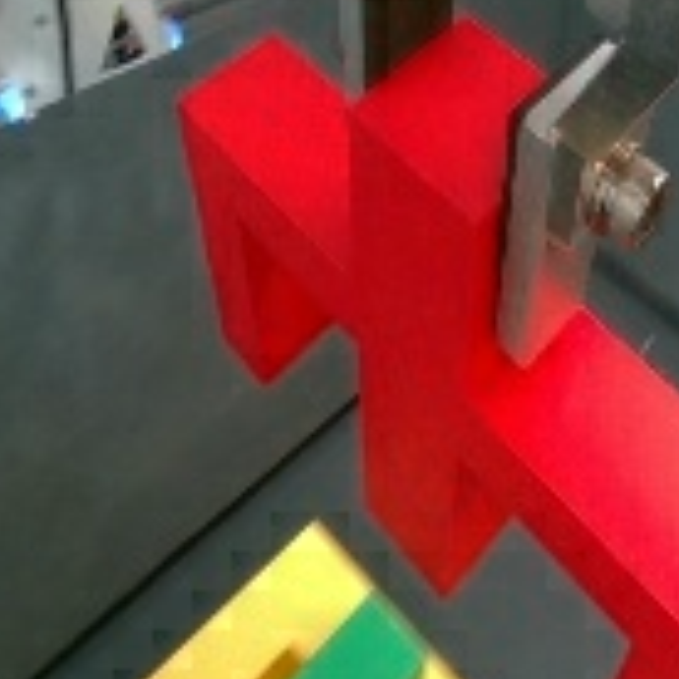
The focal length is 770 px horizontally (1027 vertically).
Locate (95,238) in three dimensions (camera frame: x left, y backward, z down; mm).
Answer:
(139, -461, -43)

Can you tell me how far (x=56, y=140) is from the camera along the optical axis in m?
0.45

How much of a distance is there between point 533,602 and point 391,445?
32.2 cm

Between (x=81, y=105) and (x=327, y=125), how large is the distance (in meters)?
0.32

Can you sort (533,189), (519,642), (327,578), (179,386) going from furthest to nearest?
(179,386) > (519,642) > (327,578) > (533,189)

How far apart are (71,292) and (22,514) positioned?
9.5cm

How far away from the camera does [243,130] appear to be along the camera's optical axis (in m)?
0.18

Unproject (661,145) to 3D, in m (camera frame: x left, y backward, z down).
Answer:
(-0.277, -0.645, -0.126)

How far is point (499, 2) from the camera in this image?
2.135 ft

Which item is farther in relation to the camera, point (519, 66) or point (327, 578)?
point (327, 578)

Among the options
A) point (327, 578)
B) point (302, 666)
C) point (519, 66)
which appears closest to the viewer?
point (519, 66)

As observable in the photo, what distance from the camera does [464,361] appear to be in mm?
138

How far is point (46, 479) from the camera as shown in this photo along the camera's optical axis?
0.43 meters

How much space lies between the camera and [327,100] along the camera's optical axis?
188 mm

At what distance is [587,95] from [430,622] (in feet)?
1.24

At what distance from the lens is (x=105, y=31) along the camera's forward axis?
59.7cm

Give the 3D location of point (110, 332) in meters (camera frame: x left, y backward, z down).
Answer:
(0.131, -0.461, -0.003)

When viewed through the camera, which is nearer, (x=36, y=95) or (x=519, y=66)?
(x=519, y=66)

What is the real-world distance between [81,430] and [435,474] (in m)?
0.33

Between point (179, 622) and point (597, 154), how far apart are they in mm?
397

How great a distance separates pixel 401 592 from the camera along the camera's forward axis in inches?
18.31

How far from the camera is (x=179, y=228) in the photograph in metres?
0.49
